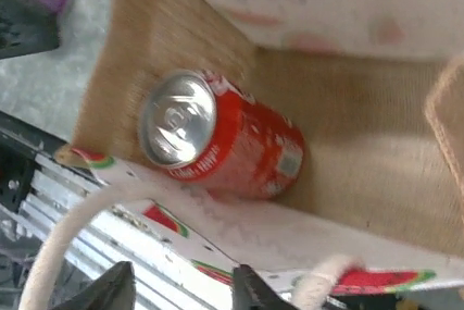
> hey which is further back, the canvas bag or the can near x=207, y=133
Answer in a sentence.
The canvas bag lies farther out.
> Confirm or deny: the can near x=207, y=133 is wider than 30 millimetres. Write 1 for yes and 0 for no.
1
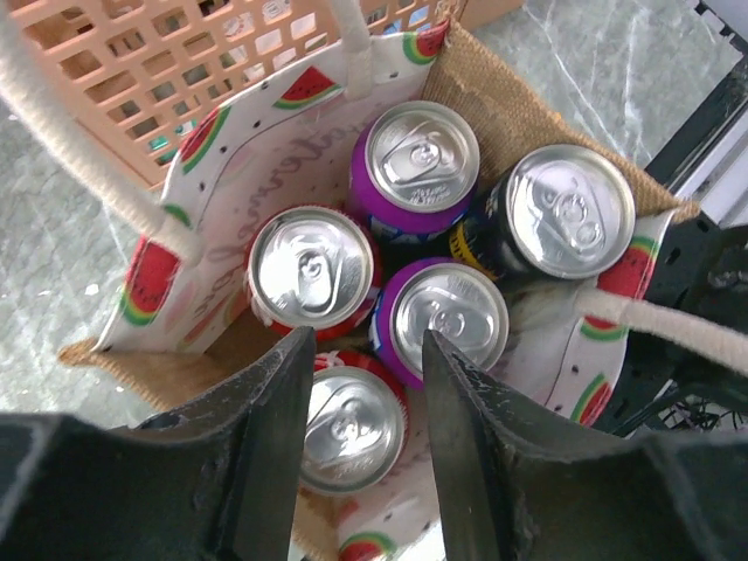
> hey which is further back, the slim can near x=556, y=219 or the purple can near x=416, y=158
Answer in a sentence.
The purple can lies farther out.
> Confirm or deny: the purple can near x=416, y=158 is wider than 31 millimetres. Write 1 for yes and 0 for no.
1
